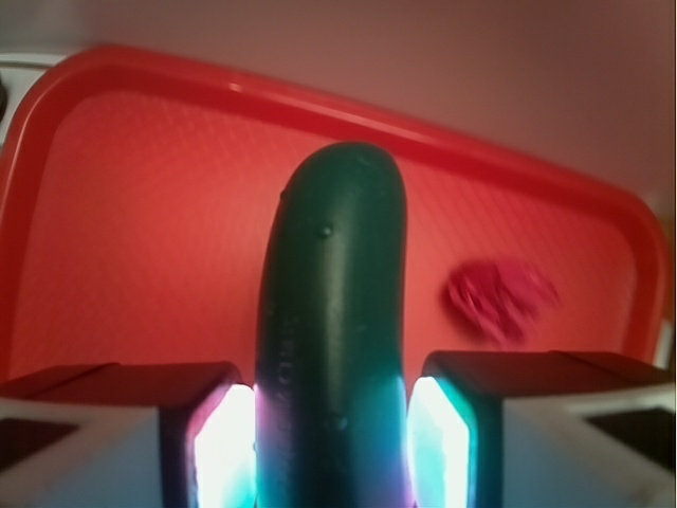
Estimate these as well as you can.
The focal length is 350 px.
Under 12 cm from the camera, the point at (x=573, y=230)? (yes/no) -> no
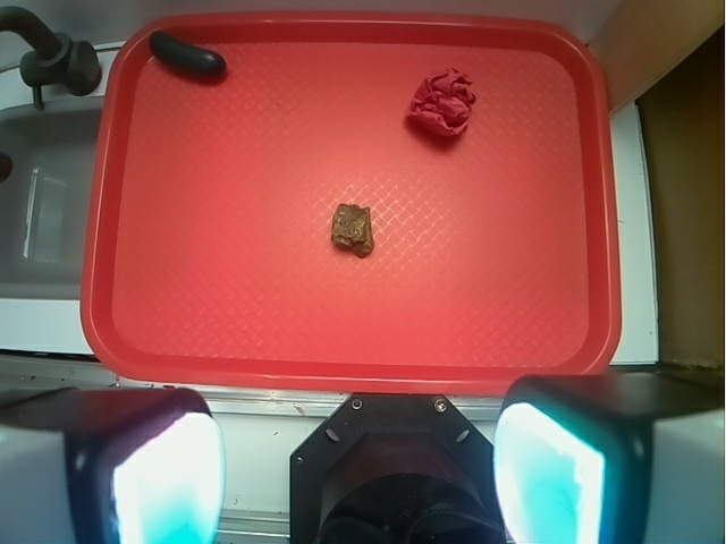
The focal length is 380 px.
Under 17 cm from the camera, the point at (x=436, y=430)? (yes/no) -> no
